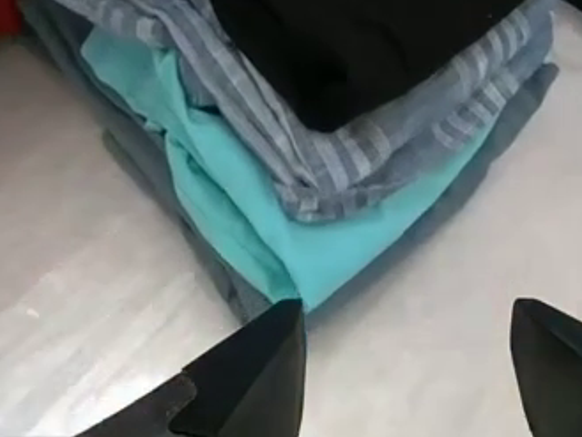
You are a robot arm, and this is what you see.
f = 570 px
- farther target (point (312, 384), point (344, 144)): point (312, 384)
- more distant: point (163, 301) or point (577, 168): point (577, 168)
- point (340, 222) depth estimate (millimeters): 301
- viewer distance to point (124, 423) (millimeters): 64
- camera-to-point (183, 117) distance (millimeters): 293
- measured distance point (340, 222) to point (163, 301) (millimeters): 119
